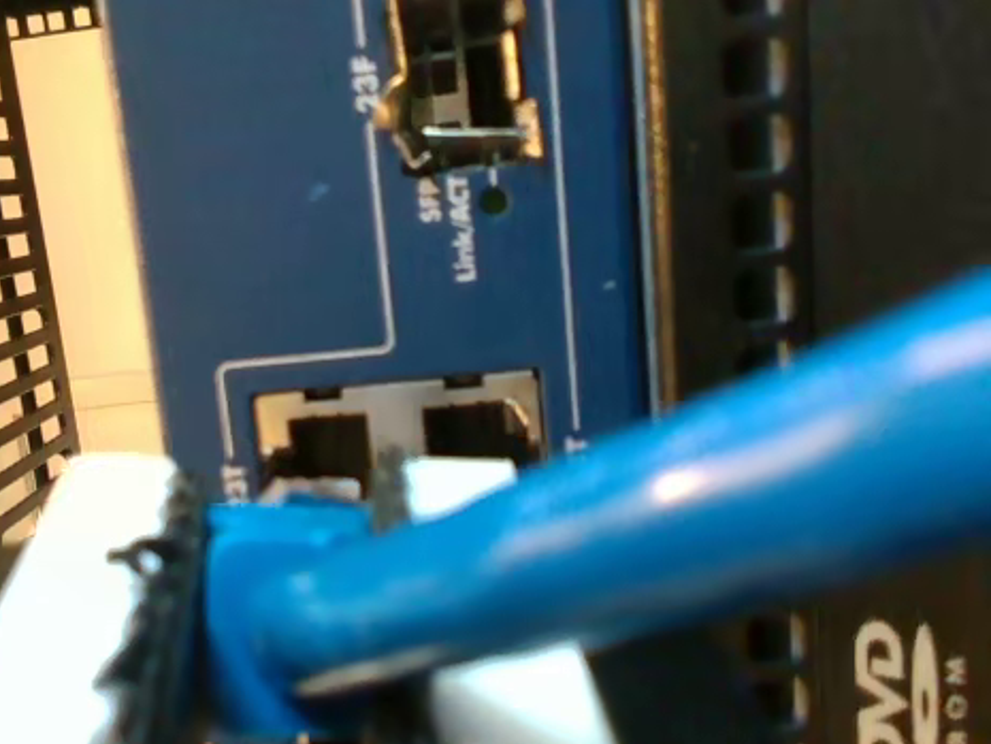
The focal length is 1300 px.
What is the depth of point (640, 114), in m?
0.104
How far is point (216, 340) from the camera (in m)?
0.118
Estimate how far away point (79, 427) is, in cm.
56.0
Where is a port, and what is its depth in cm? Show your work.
Position in the image: (459, 109)
Edge pixels: (388, 85), (523, 68)
Size in the image = sqrt((523 - 388)^2 + (85 - 68)^2) = 136 px
Actual size: about 1.1 cm
Depth = focal length * actual size / size in the image = 1300 * 1.1 / 136 = 10.5 cm
